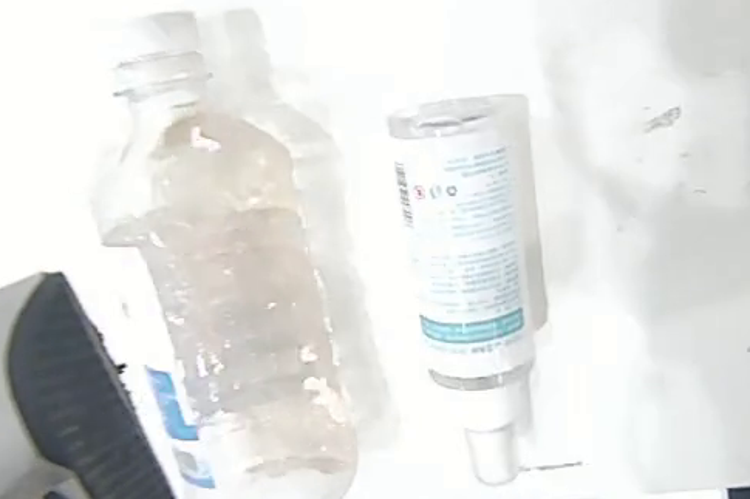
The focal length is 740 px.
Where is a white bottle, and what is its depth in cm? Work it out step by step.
Location: (455, 152)
Endpoints: (418, 300), (527, 284)
Apparent span = √((527 − 418)² + (300 − 284)²) = 110 px
Real span ≈ 3.7 cm
Distance from the camera = focal length × real span ÷ apparent span = 740 × 3.7 ÷ 110 = 24.9 cm
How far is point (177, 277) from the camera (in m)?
0.253
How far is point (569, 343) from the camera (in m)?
0.284
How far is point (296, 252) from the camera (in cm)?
26.2
